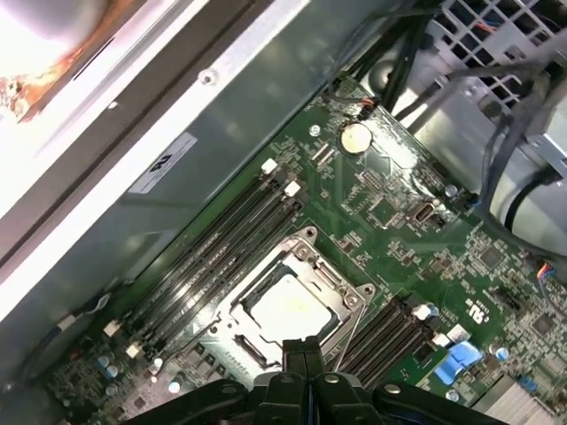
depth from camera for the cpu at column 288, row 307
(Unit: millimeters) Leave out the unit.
232
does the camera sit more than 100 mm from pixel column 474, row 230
yes
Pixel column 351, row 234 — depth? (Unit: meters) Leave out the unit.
0.24
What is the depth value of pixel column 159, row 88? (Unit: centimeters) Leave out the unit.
9
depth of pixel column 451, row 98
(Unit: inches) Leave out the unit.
10
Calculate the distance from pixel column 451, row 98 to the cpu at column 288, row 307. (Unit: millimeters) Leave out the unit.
188
